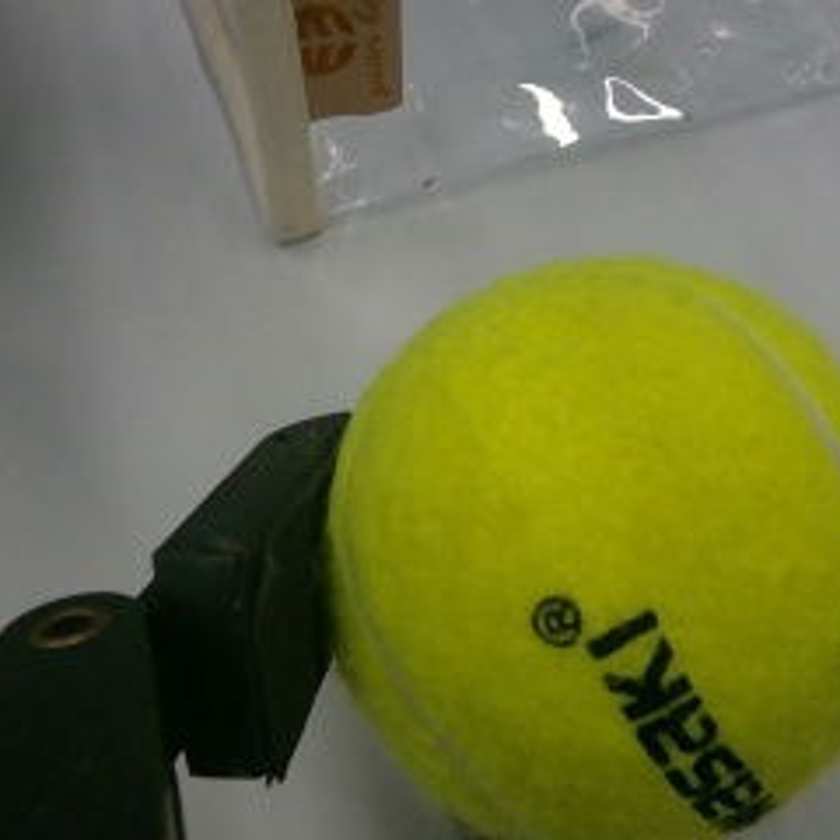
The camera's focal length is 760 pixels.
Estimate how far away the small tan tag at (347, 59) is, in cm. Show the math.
True size: about 1.6 cm
Edges: (302, 59), (400, 59)
Apparent size = 400 - 302 = 98 px
Distance = focal length * true size / apparent size = 760 * 1.6 / 98 = 12.4 cm
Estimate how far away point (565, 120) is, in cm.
17.8
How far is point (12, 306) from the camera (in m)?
0.149
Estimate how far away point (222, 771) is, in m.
0.069
